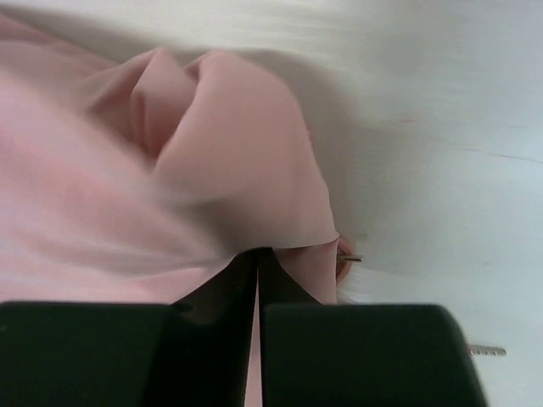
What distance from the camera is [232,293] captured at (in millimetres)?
87

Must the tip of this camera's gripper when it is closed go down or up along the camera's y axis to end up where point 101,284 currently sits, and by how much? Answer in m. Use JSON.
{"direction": "down", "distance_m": 0.026}

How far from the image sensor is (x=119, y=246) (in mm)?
155

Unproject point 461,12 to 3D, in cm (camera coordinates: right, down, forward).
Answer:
(5.2, -5.4, 9.1)

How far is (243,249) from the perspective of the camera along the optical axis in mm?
133

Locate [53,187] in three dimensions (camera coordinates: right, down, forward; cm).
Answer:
(-9.7, -0.9, 14.7)

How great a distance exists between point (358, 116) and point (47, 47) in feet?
0.40

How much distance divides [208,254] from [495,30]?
0.13m

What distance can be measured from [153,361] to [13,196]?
167 mm

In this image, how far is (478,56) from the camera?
96mm

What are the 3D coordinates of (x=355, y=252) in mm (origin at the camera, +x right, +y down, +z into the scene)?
(40, 21, 157)

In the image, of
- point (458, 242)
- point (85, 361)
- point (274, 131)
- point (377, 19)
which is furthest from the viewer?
point (458, 242)

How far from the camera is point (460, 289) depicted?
15.6cm

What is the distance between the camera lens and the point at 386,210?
140mm

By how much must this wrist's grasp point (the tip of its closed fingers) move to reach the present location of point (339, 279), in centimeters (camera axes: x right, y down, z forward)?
(3.9, 1.8, 1.1)

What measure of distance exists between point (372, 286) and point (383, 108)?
9.3 cm

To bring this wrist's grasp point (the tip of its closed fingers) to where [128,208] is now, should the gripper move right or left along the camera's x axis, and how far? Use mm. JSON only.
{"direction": "left", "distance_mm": 55}

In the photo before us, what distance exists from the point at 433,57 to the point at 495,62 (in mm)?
17

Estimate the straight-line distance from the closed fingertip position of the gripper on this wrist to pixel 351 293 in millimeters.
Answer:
63

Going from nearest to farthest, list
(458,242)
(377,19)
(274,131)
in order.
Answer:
(377,19)
(274,131)
(458,242)

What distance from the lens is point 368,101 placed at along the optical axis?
11.3 cm

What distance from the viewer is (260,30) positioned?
10.8 centimetres

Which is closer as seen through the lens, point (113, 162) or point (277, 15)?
point (277, 15)

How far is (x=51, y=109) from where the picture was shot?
12.4cm

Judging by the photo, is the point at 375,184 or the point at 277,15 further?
the point at 375,184

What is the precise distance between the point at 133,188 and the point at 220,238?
0.133 ft
